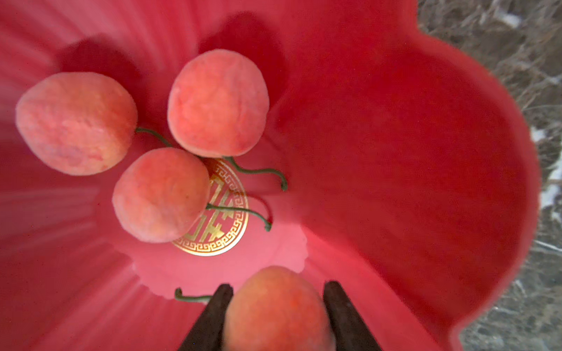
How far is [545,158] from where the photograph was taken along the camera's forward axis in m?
0.109

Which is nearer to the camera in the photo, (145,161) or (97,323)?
(145,161)

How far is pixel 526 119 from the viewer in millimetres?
105

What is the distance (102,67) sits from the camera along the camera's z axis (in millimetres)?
111

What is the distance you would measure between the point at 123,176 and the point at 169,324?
0.336 feet

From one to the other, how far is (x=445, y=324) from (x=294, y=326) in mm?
52

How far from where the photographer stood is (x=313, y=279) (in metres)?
0.134

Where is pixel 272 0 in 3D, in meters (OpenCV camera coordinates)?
(-0.003, -0.055, 0.076)

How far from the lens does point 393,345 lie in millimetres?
100

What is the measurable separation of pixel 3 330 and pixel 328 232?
6.94 inches

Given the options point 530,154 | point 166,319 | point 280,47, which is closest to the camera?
point 530,154

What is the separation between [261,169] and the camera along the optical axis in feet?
0.408

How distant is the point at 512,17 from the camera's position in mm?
95

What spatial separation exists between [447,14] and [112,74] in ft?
0.514

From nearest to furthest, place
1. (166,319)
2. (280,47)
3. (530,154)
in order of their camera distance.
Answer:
(530,154), (280,47), (166,319)

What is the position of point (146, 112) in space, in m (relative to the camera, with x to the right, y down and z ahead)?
(-0.071, -0.031, 0.122)

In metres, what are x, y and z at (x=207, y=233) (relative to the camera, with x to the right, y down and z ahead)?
(-0.043, 0.032, 0.140)

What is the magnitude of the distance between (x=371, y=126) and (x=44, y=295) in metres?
0.192

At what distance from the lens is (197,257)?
0.146 m

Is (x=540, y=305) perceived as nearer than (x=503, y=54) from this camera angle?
No

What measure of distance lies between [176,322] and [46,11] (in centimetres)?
16.3

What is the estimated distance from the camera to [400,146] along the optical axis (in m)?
0.079

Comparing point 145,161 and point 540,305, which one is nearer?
point 145,161
